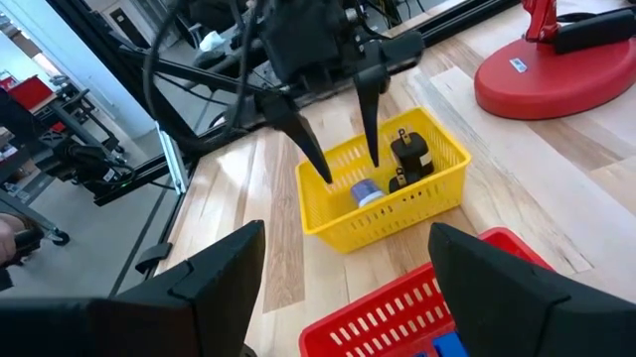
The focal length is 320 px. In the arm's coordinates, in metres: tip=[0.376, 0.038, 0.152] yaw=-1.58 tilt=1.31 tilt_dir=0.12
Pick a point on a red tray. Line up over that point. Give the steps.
Red tray: at (390, 323)
Where the gripper would land: below the picture
Error right in the picture: about -0.022 m
Error up in the picture: about 0.040 m
Picture right, in the arm's axes = (cos(yaw), sin(yaw)) = (cos(-1.58), sin(-1.58)) = (-0.009, -1.000)
Picture up, in the arm's axes = (-sin(yaw), cos(yaw)) = (1.000, -0.009)
Move = error right * picture right + error up * picture up = -0.022 * (-0.009, -1.000) + 0.040 * (1.000, -0.009) = (0.040, 0.022) m
New position = tip + move = (0.376, 0.038) + (0.040, 0.022) = (0.416, 0.060) m
Length of the move = sqrt(0.040^2 + 0.022^2) = 0.046 m
Lined up already (within 0.02 m)? 0.046 >= 0.02, so no
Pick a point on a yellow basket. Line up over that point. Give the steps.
Yellow basket: at (348, 226)
Where the gripper would land: below the picture
Error right in the picture: about -0.040 m
Error up in the picture: about 0.127 m
Picture right, in the arm's axes = (cos(yaw), sin(yaw)) = (cos(-1.58), sin(-1.58)) = (-0.009, -1.000)
Picture up, in the arm's axes = (-sin(yaw), cos(yaw)) = (1.000, -0.009)
Move = error right * picture right + error up * picture up = -0.040 * (-0.009, -1.000) + 0.127 * (1.000, -0.009) = (0.127, 0.039) m
New position = tip + move = (0.376, 0.038) + (0.127, 0.039) = (0.503, 0.077) m
Length of the move = sqrt(0.127^2 + 0.039^2) = 0.133 m
Lined up already (within 0.02 m)? 0.133 >= 0.02, so no
